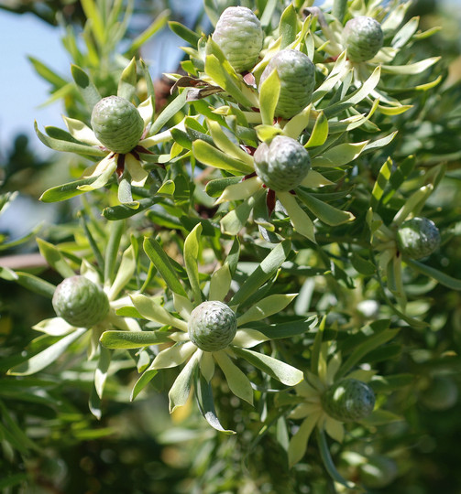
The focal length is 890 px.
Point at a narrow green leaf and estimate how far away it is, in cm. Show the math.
Pixel: (46, 355)
Edges: (10, 375), (87, 329)
Size in pixels = √((87 − 10)² + (375 − 329)²) = 90 px
Real size ≈ 3.0 cm
Distance = focal length × real size / size in pixels = 890 × 3.0 / 90 = 29.7 cm
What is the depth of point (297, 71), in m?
0.248
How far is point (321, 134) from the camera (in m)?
0.252
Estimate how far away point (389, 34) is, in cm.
32.2
